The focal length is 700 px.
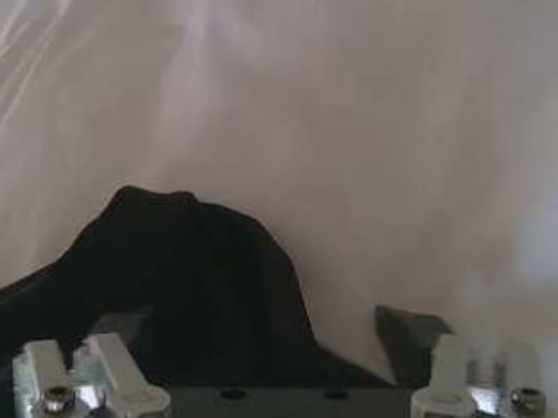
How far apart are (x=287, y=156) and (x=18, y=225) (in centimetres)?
14.1

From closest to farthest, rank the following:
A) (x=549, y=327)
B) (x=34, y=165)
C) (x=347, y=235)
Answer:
1. (x=549, y=327)
2. (x=347, y=235)
3. (x=34, y=165)

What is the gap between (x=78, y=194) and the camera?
0.309 metres

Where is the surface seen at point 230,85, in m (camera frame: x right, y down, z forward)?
(-0.021, -0.053, 0.297)

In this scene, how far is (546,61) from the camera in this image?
8.62 inches

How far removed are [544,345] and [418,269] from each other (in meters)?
0.041

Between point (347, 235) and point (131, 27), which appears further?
point (131, 27)

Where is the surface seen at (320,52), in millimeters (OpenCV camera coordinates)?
(16, -62, 277)

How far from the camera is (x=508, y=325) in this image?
0.178 m

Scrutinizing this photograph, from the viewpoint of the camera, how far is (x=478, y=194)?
0.205m

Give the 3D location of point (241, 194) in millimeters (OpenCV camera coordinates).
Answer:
(-14, -5, 257)

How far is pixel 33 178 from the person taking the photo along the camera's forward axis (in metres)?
0.335

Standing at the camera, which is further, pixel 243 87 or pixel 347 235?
pixel 243 87

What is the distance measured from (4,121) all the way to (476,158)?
27.8cm

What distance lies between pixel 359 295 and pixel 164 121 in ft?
0.457

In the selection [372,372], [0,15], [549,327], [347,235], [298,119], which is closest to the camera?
[549,327]

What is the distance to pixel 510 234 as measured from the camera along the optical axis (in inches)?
7.58

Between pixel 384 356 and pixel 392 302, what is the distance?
0.016m

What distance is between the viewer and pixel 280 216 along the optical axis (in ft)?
0.795

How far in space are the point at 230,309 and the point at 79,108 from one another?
17.6cm

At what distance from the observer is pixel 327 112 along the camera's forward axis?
256 mm

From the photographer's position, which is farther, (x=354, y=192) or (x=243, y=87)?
(x=243, y=87)

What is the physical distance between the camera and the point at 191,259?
0.785ft
